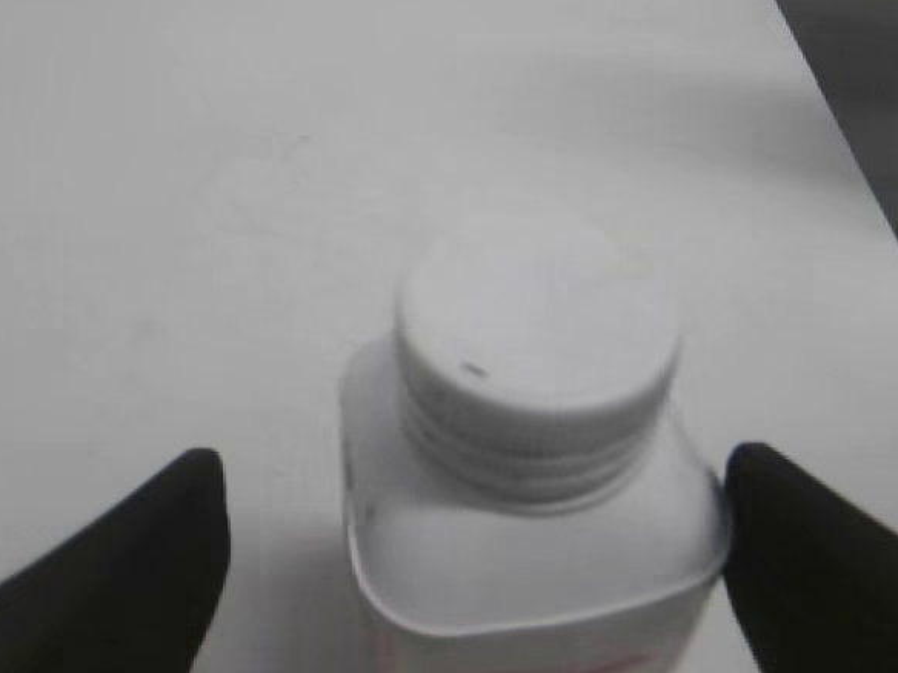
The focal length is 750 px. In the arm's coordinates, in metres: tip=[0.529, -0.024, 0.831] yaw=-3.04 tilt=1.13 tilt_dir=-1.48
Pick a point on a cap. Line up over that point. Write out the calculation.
Cap: pixel (535, 338)
Going straight down, the gripper lands at: (474, 502)
Gap right in the picture: about 0.006 m
Gap up in the picture: about 0.006 m
Picture right, in the arm's axes = (cos(yaw), sin(yaw)) = (cos(-3.04), sin(-3.04)) = (-0.995, -0.101)
Picture up, in the arm's axes = (-sin(yaw), cos(yaw)) = (0.101, -0.995)
Move = gap right * picture right + gap up * picture up = 0.006 * (-0.995, -0.101) + 0.006 * (0.101, -0.995) = (-0.005, -0.007) m
Goal = tip + move = (0.529, -0.024) + (-0.005, -0.007) = (0.524, -0.031) m
Length of the move = sqrt((-0.005)^2 + (-0.007)^2) = 0.009 m
Lined up before the move (within 0.02 m)? 0.009 < 0.02, so yes
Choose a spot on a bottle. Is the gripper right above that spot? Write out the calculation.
Bottle: pixel (532, 549)
Going straight down, the gripper lands at: (474, 502)
Gap right in the picture: about 0.007 m
Gap up in the picture: about -0.013 m
Picture right, in the arm's axes = (cos(yaw), sin(yaw)) = (cos(-3.04), sin(-3.04)) = (-0.995, -0.101)
Picture up, in the arm's axes = (-sin(yaw), cos(yaw)) = (0.101, -0.995)
Move = gap right * picture right + gap up * picture up = 0.007 * (-0.995, -0.101) + (-0.013) * (0.101, -0.995) = (-0.008, 0.012) m
Goal = tip + move = (0.529, -0.024) + (-0.008, 0.012) = (0.521, -0.012) m
Length of the move = sqrt((-0.008)^2 + 0.012^2) = 0.014 m
Lined up (within 0.02 m)? 0.014 < 0.02, so yes
